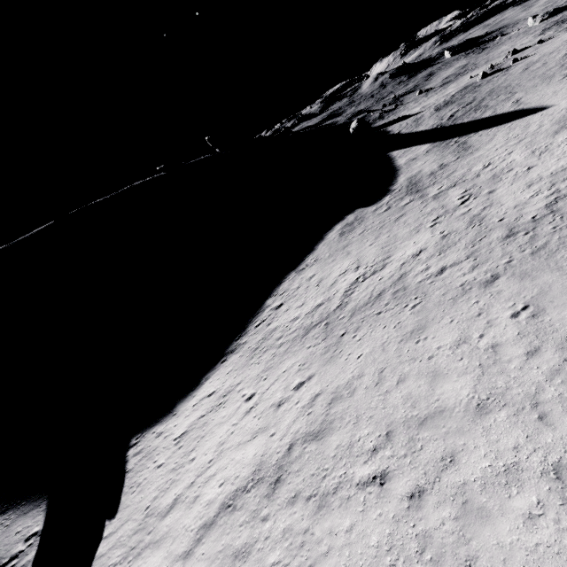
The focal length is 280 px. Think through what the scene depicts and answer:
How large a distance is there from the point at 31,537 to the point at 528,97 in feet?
182

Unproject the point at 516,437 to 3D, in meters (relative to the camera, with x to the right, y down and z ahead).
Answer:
(6.13, 4.05, 7.47)

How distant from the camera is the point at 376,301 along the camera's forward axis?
16.3 m

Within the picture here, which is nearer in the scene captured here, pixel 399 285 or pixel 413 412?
pixel 413 412

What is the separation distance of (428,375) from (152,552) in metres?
12.8

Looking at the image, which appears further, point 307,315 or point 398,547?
point 307,315

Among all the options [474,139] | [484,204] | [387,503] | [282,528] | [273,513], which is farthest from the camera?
[474,139]

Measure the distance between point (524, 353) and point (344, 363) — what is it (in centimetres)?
684

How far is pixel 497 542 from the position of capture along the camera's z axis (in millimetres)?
6125

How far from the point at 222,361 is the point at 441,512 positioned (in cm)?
1679

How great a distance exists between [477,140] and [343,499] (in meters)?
36.5

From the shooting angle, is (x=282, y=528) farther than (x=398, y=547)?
Yes

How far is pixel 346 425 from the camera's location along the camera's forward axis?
10.8m

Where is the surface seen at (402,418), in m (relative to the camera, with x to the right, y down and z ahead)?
(4.07, 4.61, 9.67)

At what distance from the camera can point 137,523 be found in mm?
13000

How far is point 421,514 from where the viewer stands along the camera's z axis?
23.9 feet

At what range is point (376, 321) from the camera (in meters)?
14.8

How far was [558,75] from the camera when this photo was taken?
31.0 metres

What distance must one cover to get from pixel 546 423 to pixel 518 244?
946 cm

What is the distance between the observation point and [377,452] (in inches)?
363

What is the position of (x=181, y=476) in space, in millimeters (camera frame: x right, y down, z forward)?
(-5062, 9532, 14023)

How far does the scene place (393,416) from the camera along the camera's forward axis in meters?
9.91

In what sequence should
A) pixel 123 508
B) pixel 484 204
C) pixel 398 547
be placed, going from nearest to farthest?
pixel 398 547 → pixel 123 508 → pixel 484 204
